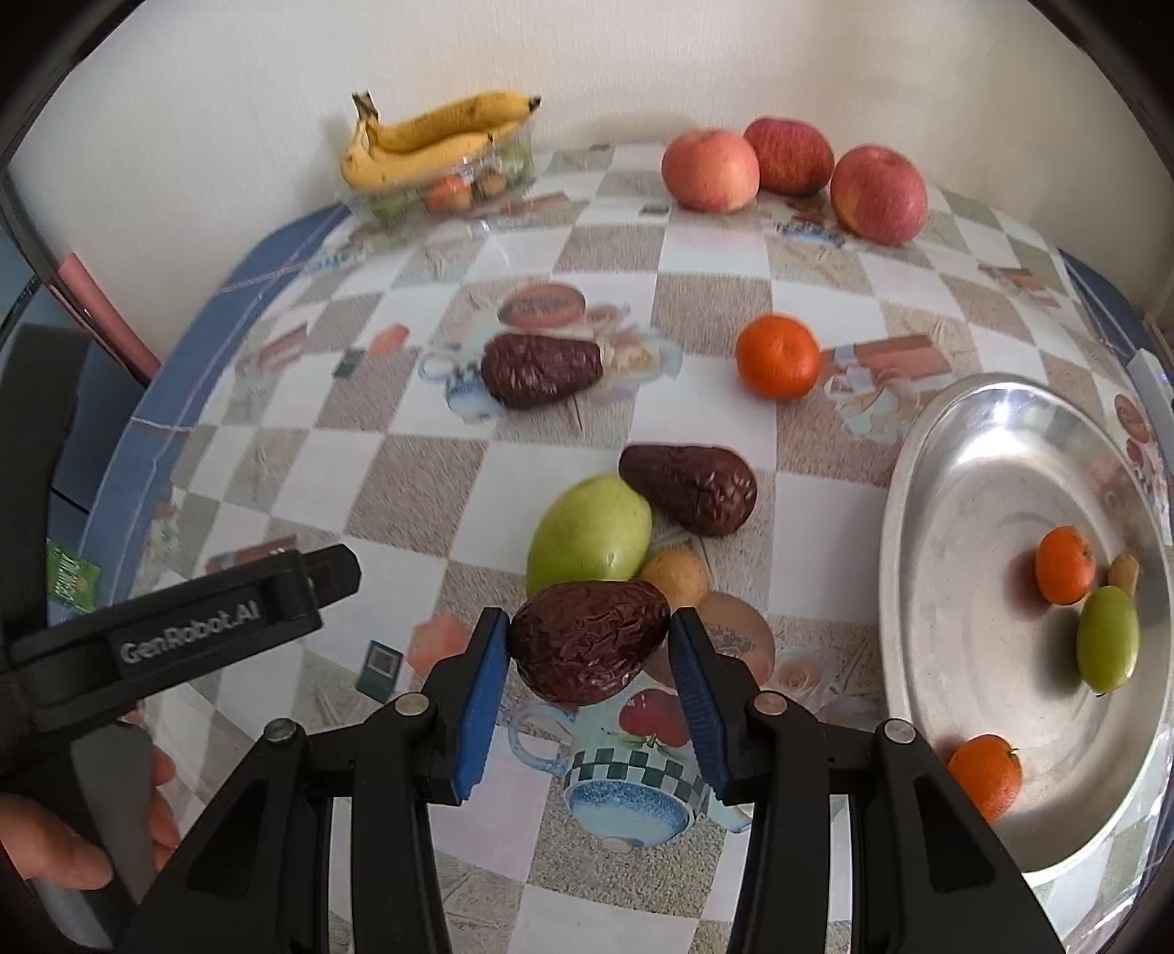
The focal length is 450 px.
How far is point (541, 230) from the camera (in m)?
0.285
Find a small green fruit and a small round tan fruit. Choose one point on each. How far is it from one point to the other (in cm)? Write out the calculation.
Small green fruit: pixel (596, 531), depth ≈ 14.6 cm
Small round tan fruit: pixel (674, 571), depth ≈ 14.6 cm
Gap across the image ≈ 2.9 cm
Depth gap = 14.6 − 14.6 = 0.0 cm
Straight-line distance = √(gap across the image² + depth gap²) = √(2.9² + 0.0²) = 2.9 cm
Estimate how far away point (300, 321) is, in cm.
30.5
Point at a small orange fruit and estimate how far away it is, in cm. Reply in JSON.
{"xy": [776, 352], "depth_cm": 16.9}
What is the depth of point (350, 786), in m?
0.061
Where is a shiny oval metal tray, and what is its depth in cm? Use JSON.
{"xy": [955, 544], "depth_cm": 14.7}
